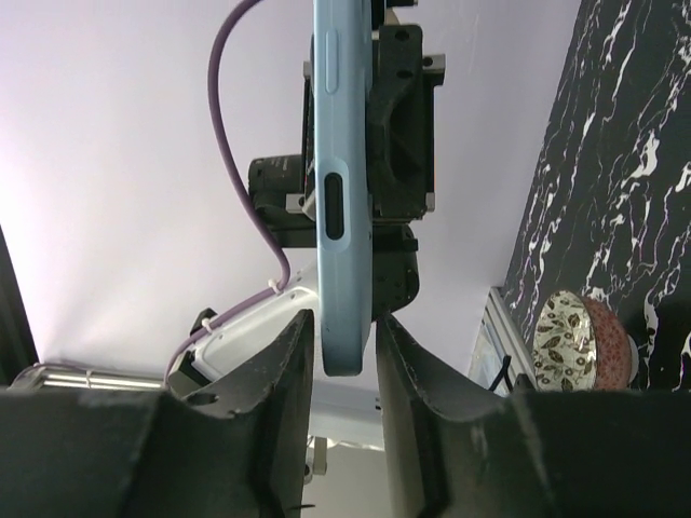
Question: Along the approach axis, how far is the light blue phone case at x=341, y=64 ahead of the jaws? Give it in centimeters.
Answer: Around 3.1 cm to go.

